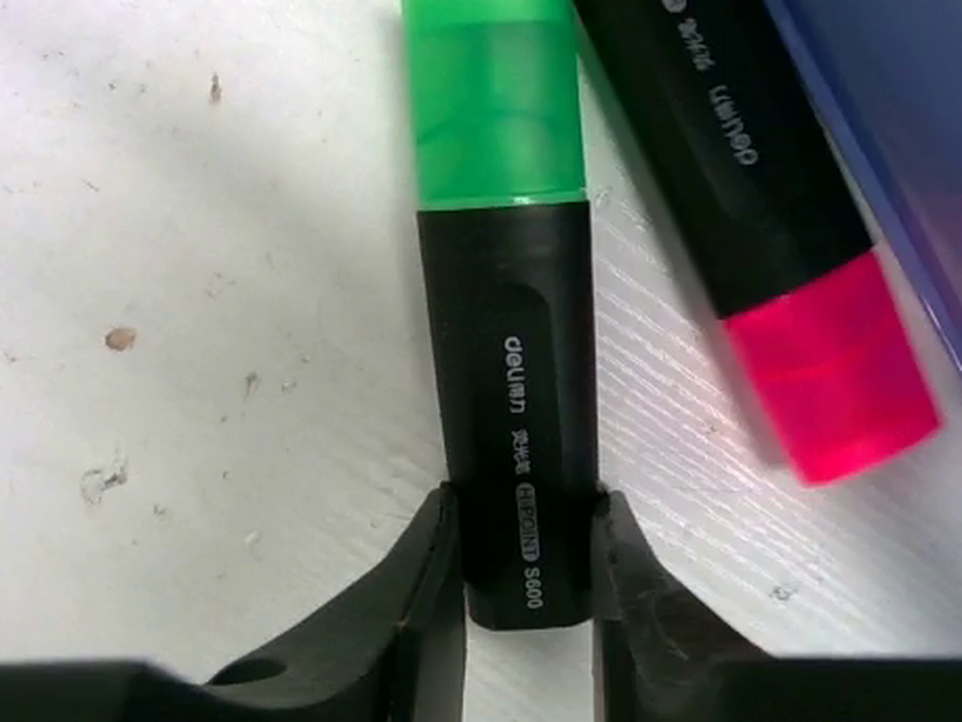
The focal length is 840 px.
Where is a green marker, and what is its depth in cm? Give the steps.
Position in the image: (504, 211)
Edge pixels: (428, 311), (592, 299)
Apparent size = √((592 − 428)² + (311 − 299)²) = 164 px
Physical size ≈ 2.7 cm
Distance from the camera = focal length × physical size / apparent size = 840 × 2.7 / 164 = 13.8 cm
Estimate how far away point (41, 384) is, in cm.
15.0
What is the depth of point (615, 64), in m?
0.13
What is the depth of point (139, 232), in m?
0.14
